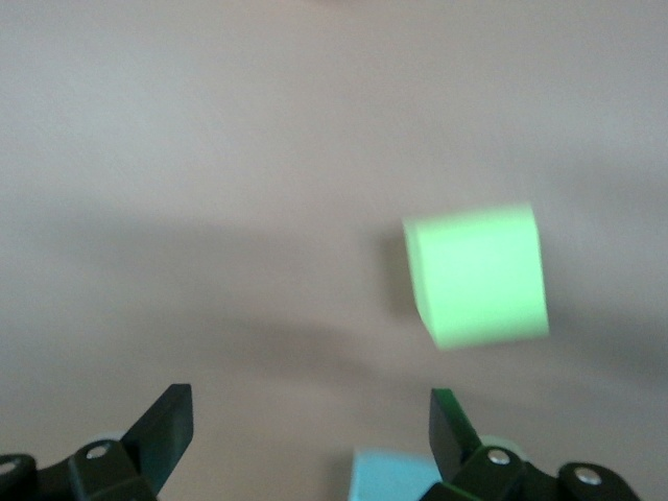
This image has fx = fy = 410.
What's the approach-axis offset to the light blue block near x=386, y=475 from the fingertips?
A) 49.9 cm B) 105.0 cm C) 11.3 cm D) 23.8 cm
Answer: C
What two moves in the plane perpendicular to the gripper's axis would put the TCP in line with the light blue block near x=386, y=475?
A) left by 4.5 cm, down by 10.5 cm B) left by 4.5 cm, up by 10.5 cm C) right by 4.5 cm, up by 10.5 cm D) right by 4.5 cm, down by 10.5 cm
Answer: D
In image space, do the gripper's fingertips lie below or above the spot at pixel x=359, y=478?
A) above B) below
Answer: A
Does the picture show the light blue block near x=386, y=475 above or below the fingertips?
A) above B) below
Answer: B
